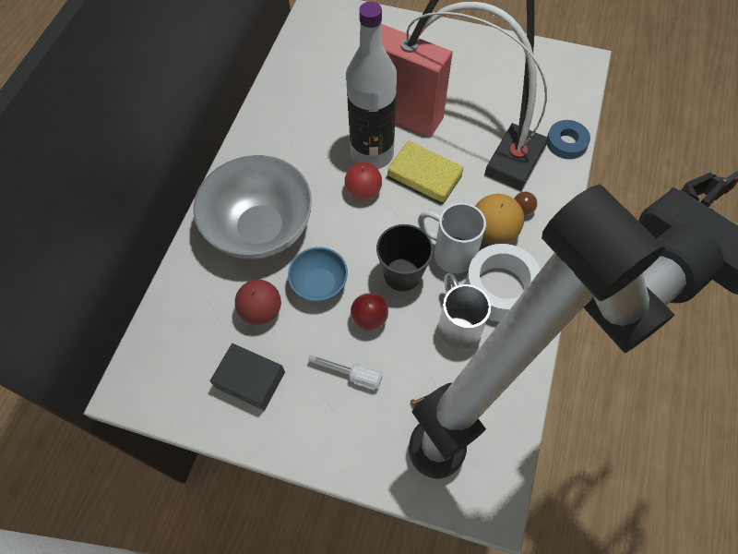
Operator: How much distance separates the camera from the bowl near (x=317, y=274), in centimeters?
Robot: 98.1 cm
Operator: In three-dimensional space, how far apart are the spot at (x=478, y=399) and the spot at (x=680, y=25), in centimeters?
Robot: 207.2 cm
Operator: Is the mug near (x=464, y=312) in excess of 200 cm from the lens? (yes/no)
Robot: No
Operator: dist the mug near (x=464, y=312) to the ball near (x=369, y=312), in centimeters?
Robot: 15.4 cm
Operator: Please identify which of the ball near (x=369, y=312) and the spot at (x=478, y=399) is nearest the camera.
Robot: The spot at (x=478, y=399)
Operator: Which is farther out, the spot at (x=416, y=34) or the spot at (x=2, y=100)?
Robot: The spot at (x=416, y=34)
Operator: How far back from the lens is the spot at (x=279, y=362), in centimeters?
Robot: 92.1 cm
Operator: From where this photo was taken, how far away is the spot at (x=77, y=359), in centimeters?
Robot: 91.2 cm
